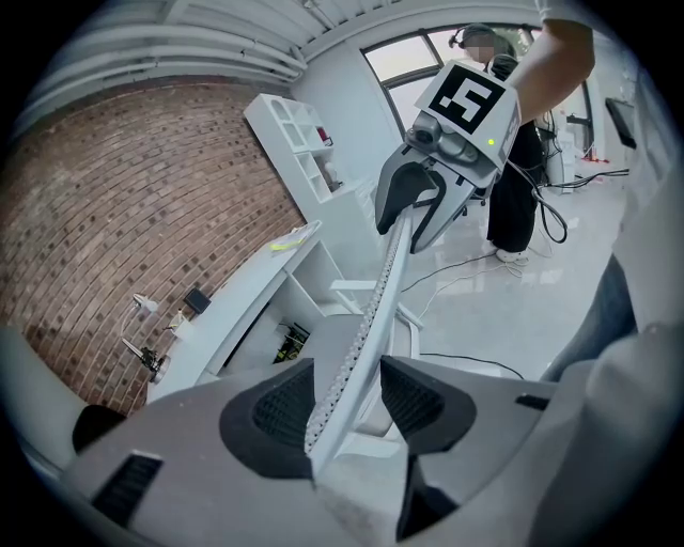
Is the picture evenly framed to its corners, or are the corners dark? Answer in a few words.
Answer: The corners are dark.
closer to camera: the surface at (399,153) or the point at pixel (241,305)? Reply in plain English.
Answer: Out of the surface at (399,153) and the point at pixel (241,305), closest to the camera is the surface at (399,153).
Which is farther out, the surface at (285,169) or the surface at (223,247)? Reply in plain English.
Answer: Comparing the surface at (223,247) and the surface at (285,169), the more distant object is the surface at (285,169).
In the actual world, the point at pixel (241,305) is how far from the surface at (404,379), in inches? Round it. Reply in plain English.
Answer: The surface at (404,379) lies at a distance from the point at pixel (241,305) of about 25 in.
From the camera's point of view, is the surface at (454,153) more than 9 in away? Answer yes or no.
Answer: no
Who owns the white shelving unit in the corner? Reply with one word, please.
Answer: Unknown
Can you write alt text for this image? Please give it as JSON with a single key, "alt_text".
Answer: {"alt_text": "Fisheye view of two grippers holding a long, pale strip between them in a bright room with a brick wall and white furniture."}
